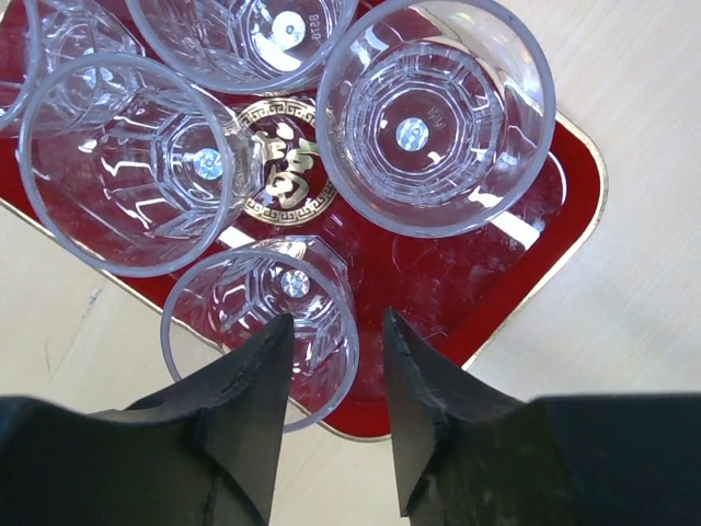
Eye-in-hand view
| the point at <583, 73> camera range | 17 centimeters |
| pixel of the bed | Not found |
| tray pixel | <515, 252> |
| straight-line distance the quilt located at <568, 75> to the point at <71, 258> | No quilt visible |
| nearer to lens (the point at <18, 189> / the point at <227, 502>) | The point at <227, 502> |
